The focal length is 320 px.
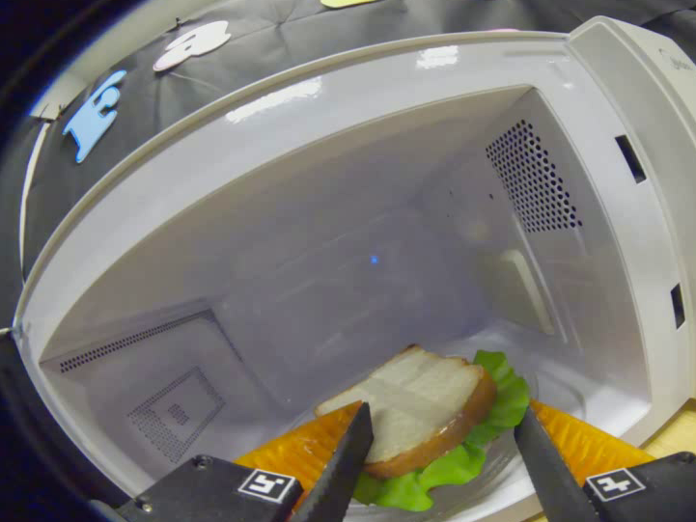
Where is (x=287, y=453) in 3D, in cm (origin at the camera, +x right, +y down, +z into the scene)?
(-2.9, 7.9, 9.3)

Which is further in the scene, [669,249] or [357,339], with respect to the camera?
[357,339]

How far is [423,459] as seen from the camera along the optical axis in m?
0.105

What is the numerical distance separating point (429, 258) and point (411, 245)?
0.024m

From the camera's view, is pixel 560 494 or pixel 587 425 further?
pixel 587 425

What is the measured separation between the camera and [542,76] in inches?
3.07

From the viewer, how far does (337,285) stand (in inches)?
12.61

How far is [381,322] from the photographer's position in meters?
0.323

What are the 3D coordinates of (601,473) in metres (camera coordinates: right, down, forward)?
(0.069, 0.073, 0.045)

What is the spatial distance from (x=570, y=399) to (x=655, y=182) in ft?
0.474

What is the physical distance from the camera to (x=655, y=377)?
79 mm

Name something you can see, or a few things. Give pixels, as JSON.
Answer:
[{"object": "glass turntable", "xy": [479, 491]}]

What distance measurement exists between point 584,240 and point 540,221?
2.8 centimetres

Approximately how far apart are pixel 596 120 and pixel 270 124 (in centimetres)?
11.7

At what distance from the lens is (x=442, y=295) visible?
1.023ft

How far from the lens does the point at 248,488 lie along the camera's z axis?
0.059 m

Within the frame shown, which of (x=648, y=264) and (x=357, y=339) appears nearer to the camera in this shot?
(x=648, y=264)

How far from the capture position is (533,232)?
13.2cm
